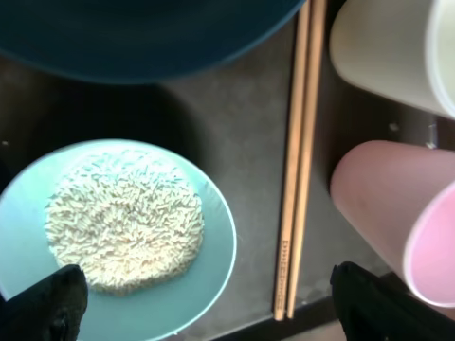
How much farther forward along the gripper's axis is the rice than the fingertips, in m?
0.09 meters

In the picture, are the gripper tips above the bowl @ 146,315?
Yes

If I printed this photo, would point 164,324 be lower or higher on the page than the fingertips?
Lower

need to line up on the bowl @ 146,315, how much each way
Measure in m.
Left 0.04 meters / down 0.09 meters

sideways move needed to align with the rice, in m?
Left 0.05 meters

